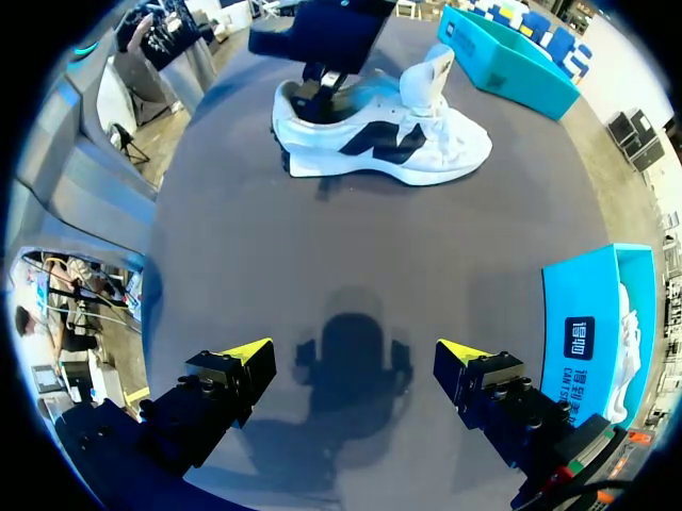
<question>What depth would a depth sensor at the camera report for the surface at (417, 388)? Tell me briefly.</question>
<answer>227 mm.</answer>
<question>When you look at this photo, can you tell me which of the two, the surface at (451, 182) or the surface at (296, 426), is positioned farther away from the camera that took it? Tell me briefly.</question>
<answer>The more distant is the surface at (451, 182).</answer>
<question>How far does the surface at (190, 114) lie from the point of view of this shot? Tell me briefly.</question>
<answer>The surface at (190, 114) sits about 326 mm away.</answer>
